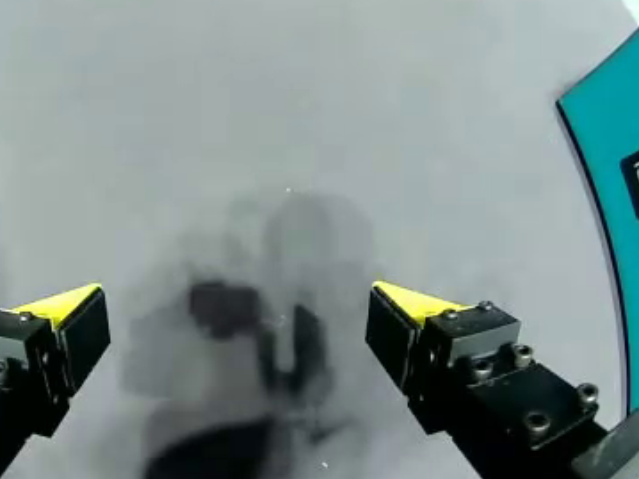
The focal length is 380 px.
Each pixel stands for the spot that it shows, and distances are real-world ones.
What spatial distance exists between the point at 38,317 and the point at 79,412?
20.3cm

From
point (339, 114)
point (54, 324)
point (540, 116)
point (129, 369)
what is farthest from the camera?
point (540, 116)

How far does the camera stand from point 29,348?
0.06 m

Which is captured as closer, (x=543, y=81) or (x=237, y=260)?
(x=237, y=260)

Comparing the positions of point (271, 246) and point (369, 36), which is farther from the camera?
point (369, 36)

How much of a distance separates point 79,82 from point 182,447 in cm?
28.7

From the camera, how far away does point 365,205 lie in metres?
0.26

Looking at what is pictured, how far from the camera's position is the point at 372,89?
271 mm

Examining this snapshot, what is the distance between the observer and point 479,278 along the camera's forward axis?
0.868 feet

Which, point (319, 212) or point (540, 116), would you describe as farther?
point (540, 116)

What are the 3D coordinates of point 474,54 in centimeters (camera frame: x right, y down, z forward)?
(14.9, -15.4, 29.2)

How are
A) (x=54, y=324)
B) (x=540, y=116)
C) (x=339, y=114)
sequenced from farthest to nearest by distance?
(x=540, y=116) > (x=339, y=114) > (x=54, y=324)

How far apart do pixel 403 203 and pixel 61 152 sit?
10.00 inches

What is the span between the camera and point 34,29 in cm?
23.1

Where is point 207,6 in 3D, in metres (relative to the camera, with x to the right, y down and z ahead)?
(-0.088, -0.192, 0.259)

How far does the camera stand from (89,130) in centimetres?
23.2

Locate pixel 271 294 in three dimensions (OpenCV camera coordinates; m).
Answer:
(-0.030, 0.036, 0.240)

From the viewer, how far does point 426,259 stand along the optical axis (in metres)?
0.26

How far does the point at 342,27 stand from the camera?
0.902 ft

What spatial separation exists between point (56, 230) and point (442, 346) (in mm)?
253

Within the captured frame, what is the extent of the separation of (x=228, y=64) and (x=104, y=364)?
237 mm

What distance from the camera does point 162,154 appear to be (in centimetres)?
23.9

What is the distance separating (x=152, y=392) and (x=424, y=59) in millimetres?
324
